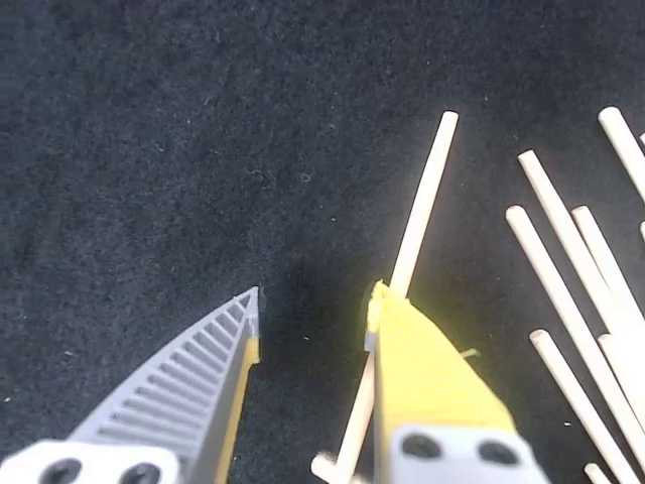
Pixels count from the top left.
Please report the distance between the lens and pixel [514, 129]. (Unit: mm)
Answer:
Around 146 millimeters.
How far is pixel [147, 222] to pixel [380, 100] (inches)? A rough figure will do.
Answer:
Around 3 inches.
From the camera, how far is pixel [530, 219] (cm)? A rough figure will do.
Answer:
Around 15 centimeters.
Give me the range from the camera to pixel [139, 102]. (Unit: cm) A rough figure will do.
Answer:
Around 14 centimeters.
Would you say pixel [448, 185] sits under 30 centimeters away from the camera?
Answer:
Yes.
